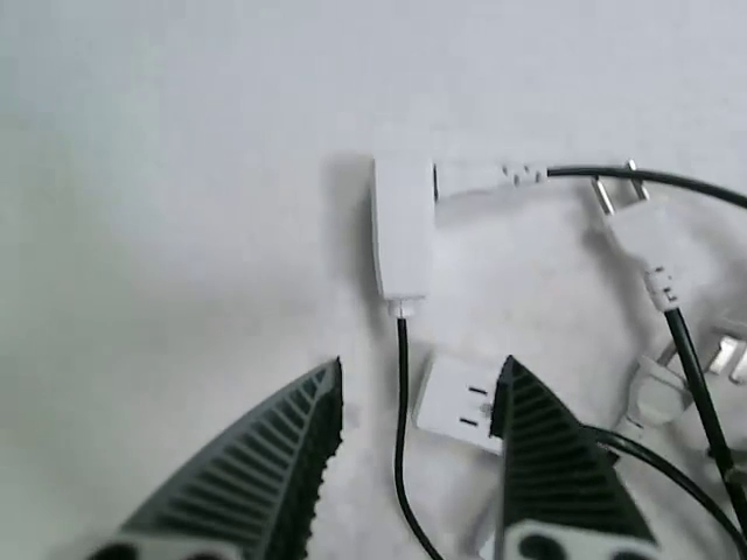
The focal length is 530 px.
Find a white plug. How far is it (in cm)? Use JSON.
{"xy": [484, 177], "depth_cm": 18.6}
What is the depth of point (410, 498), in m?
0.215
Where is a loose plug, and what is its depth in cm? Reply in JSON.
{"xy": [634, 232], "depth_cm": 17.9}
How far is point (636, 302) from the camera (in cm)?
19.3
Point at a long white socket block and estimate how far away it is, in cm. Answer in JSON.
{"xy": [400, 228], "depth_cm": 17.3}
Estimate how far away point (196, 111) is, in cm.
20.6
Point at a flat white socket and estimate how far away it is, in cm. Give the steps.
Pixel: (458, 411)
Edges: (456, 439), (461, 358)
Span in the image = sqrt((461 - 456)^2 + (439 - 358)^2) = 81 px
Actual span ≈ 2.9 cm
Depth = focal length * actual span / span in the image = 530 * 2.9 / 81 = 19.0 cm
